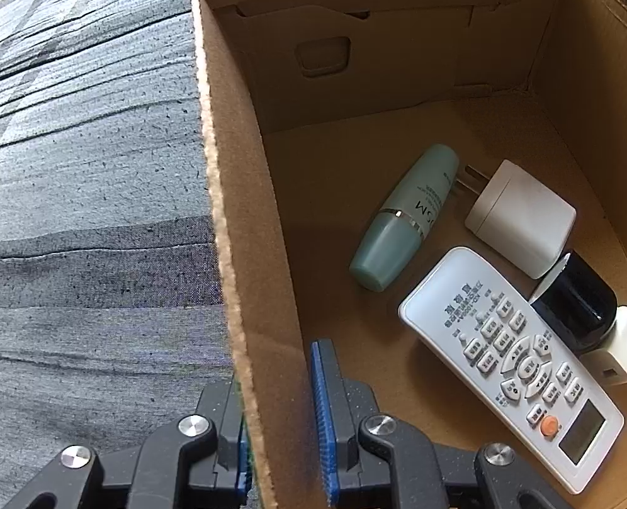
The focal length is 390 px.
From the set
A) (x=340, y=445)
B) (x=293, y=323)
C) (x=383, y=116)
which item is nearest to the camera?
(x=340, y=445)

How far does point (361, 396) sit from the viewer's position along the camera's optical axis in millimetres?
91

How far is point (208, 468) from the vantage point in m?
0.068

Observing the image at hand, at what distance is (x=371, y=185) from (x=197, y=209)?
0.327 ft

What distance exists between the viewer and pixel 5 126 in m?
0.276

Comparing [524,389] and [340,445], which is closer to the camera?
[340,445]

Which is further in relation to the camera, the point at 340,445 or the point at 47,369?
the point at 47,369

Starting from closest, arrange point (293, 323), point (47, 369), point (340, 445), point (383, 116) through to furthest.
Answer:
point (340, 445) < point (293, 323) < point (47, 369) < point (383, 116)

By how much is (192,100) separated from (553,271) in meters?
0.253

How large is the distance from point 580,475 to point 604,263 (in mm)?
120

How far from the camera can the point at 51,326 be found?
0.187 metres

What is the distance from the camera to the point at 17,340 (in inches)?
7.23

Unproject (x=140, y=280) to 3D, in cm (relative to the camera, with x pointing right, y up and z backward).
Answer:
(-9.5, -1.4, -19.8)

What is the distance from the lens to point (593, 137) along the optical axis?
0.190m

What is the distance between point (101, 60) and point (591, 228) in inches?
16.79

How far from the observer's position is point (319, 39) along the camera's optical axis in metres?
0.179

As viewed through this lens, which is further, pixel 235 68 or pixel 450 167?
pixel 450 167

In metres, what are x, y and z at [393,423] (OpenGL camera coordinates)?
(0.018, -0.037, -0.079)

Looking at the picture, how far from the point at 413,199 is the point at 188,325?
0.414ft

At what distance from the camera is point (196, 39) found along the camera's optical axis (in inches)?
4.42

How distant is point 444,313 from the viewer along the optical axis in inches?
6.13

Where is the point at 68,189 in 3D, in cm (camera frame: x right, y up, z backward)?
(-17.2, 4.7, -23.3)

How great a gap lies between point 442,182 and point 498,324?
0.074 metres
